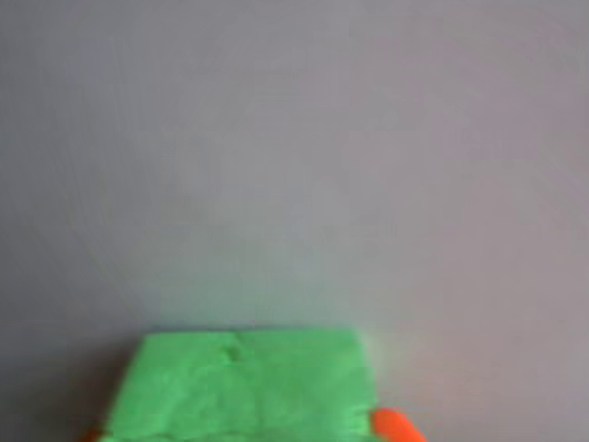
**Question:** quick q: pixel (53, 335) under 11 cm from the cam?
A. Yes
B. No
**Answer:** A

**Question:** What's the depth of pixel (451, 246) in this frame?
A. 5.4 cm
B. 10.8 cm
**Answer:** A

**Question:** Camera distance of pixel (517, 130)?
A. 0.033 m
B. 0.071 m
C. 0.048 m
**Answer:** C

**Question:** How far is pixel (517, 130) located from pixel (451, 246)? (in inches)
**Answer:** 0.6 in

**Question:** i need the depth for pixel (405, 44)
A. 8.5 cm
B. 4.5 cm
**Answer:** B

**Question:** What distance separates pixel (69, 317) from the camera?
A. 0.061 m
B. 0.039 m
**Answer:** A

